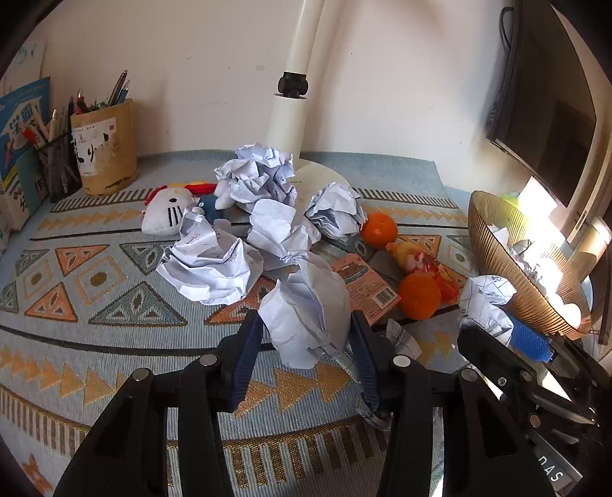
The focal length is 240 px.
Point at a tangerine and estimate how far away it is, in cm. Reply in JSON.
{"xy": [379, 230], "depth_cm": 22.2}
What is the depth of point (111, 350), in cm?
11.1
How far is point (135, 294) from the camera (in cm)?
14.8
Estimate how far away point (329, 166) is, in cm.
36.3
